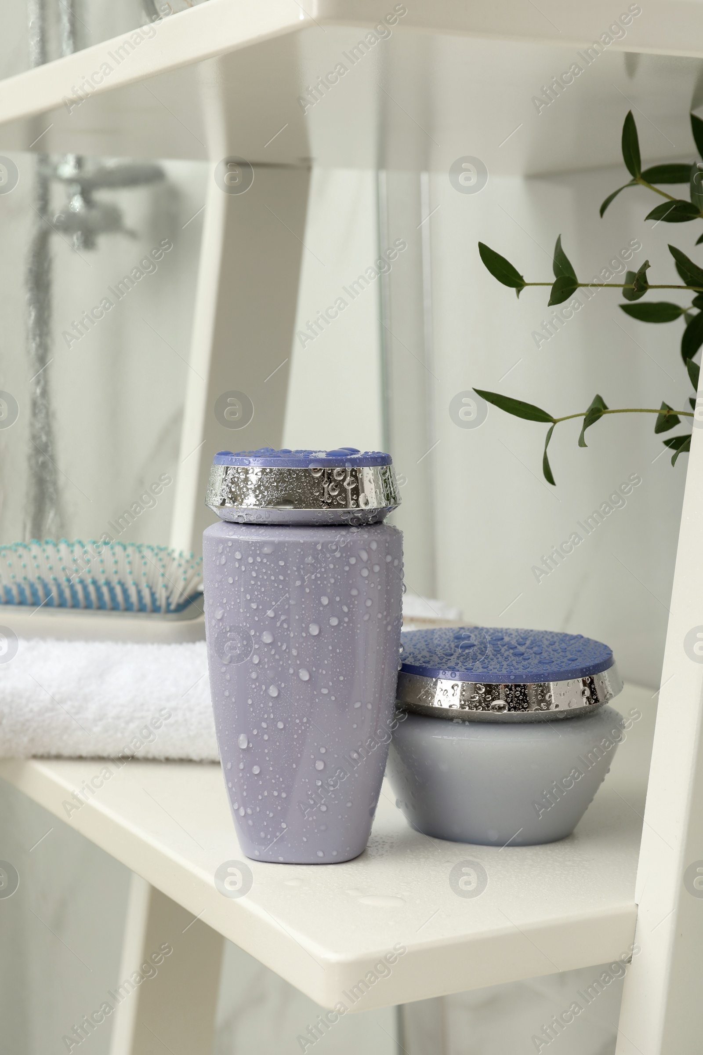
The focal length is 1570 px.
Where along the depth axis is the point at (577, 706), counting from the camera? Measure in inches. approximately 27.4 in
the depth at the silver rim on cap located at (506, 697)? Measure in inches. approximately 27.0 in
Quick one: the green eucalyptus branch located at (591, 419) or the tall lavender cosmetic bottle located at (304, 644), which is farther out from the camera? the green eucalyptus branch
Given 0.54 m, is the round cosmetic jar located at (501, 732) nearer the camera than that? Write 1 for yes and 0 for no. 0
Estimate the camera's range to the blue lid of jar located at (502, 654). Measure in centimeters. approximately 73.3 cm
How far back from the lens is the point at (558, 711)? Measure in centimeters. approximately 69.0 cm
